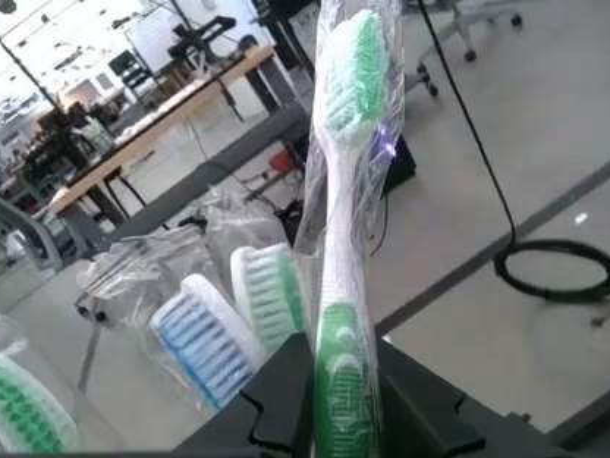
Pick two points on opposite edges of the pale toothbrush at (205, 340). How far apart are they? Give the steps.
True span ~ 1.9 cm
Edges: (179, 363), (236, 314)
Span in the image = sqrt((236 - 179)**2 + (363 - 314)**2) = 75 px
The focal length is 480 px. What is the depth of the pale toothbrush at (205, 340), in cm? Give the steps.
Distance = focal length * true span / span in the image = 480 * 1.9 / 75 = 12.2 cm
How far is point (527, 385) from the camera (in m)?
1.157
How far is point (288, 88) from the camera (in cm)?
240.2
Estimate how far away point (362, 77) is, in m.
0.115
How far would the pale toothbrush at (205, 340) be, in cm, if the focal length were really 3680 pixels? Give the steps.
Distance = focal length * true span / span in the image = 3680 * 1.9 / 75 = 93.2 cm
